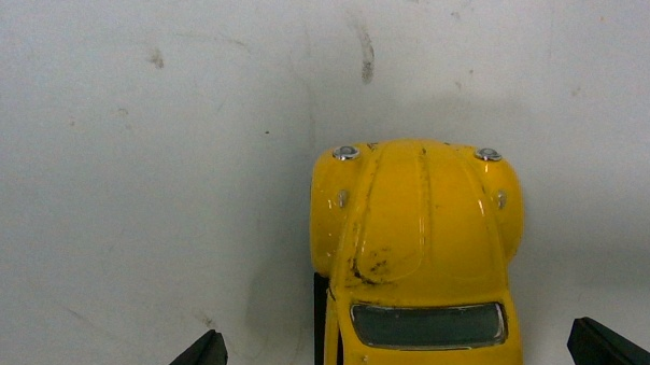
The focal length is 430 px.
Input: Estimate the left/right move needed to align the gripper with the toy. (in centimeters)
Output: Right 0.7 centimetres.
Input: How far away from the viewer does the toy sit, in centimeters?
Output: 8.4 centimetres.
